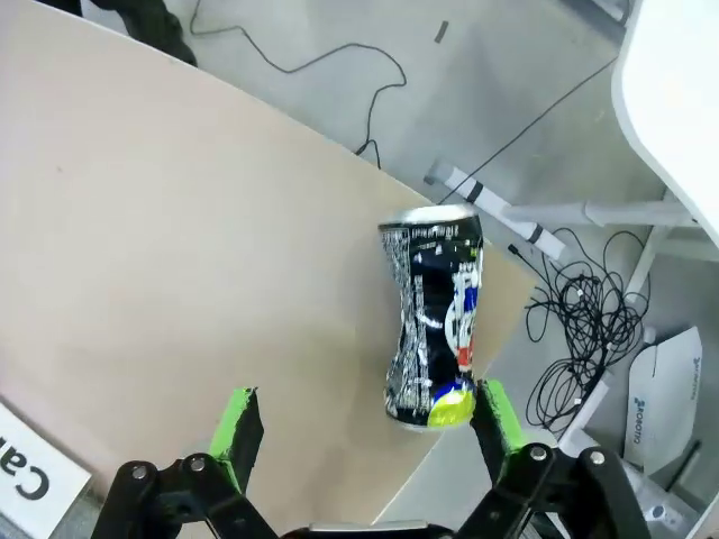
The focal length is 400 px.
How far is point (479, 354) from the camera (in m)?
0.244
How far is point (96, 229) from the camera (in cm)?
21.6
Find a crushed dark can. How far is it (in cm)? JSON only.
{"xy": [433, 244], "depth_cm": 18.5}
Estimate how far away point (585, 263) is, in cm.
118.8
